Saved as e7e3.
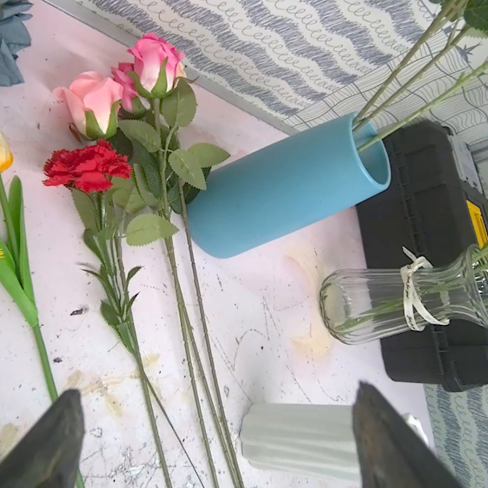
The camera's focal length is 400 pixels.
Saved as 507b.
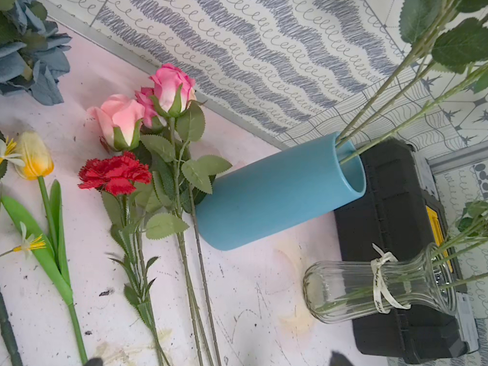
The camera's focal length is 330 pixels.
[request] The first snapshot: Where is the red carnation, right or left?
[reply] left
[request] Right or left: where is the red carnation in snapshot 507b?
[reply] left
